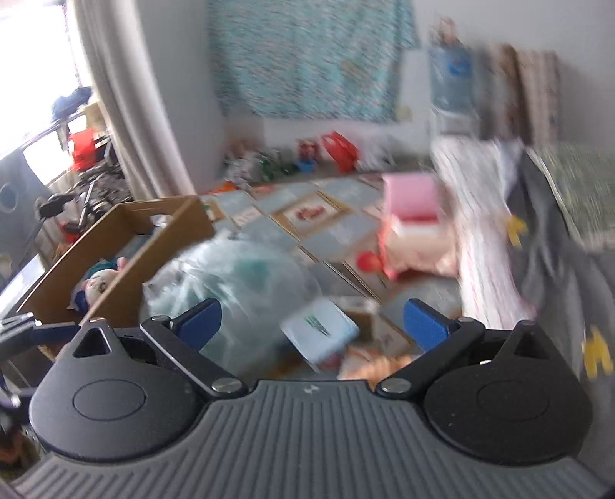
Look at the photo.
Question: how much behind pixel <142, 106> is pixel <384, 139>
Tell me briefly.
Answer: Seen from the camera, pixel <384, 139> lies further off than pixel <142, 106> by about 0.40 meters.

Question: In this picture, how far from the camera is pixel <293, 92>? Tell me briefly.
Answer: In camera coordinates, pixel <293, 92> has a depth of 1.69 meters.

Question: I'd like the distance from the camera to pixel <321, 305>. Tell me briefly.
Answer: In camera coordinates, pixel <321, 305> has a depth of 0.32 meters.

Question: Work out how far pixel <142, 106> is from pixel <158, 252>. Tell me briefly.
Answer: The actual distance between pixel <142, 106> and pixel <158, 252> is close to 1.45 meters.

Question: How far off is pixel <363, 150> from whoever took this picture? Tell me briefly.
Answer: Pixel <363, 150> appears at a camera distance of 1.79 meters.

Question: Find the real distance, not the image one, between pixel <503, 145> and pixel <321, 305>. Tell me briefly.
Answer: Pixel <503, 145> and pixel <321, 305> are 0.55 meters apart.

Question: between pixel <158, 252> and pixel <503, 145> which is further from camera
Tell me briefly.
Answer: Comparing pixel <503, 145> and pixel <158, 252>, the more distant object is pixel <503, 145>.

